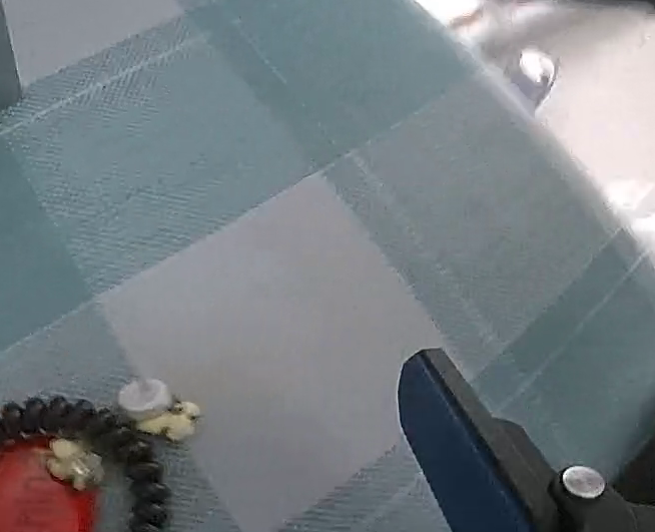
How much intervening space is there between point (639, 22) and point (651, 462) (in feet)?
3.730

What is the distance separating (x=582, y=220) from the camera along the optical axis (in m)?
0.197

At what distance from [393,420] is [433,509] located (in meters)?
0.027

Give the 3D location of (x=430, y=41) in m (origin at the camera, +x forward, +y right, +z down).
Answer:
(0.209, 0.039, -0.078)

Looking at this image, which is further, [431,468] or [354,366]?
[354,366]

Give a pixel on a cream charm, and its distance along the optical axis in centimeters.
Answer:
(165, 416), 14.2 centimeters

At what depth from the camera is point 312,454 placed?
15.1 cm

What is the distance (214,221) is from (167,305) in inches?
1.06

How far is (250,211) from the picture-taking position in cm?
17.0

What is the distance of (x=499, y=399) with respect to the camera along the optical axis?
16.8 cm

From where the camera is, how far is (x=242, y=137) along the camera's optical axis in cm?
17.8

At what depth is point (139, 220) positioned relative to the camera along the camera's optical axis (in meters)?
0.160

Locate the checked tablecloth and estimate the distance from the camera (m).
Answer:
(275, 163), 0.177 m

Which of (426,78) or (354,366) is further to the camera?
(426,78)

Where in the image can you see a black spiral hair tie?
[150,476]

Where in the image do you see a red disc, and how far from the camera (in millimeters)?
(25, 506), 119 millimeters

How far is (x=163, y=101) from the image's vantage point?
175 millimetres

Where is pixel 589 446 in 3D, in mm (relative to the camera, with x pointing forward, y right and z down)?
(169, 81, 54)

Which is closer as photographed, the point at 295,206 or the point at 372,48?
the point at 295,206

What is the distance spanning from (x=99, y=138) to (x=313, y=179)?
6.3cm

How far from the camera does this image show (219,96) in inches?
7.12
